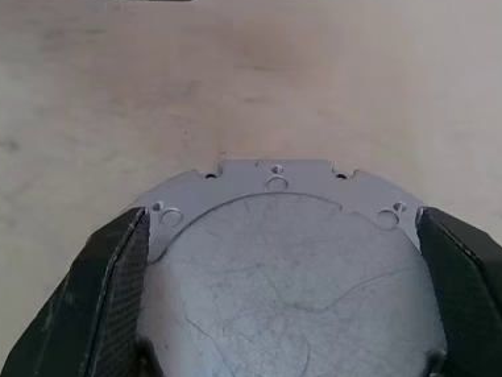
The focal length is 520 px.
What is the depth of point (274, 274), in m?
0.096
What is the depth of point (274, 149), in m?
0.149
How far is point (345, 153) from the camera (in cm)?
14.7
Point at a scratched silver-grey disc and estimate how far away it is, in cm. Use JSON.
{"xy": [293, 335], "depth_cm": 8.8}
